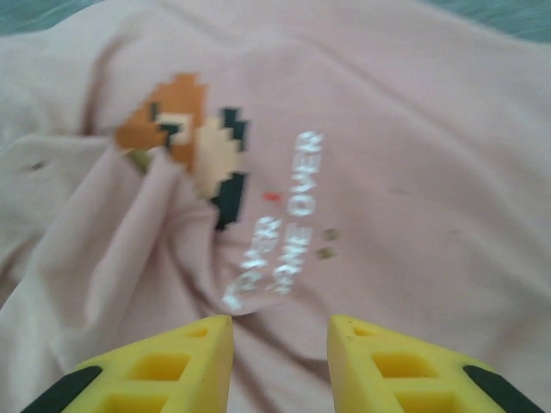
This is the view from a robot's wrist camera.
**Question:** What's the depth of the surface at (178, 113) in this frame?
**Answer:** 23.7cm

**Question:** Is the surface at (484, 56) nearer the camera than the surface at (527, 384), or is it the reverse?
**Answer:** the surface at (527, 384)

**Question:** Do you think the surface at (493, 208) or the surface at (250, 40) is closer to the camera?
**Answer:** the surface at (493, 208)

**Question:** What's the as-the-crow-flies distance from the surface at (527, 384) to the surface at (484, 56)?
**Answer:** 19.9cm

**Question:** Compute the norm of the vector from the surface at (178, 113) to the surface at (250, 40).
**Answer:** 8.2cm

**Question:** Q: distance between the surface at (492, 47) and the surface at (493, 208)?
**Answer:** 11.0cm

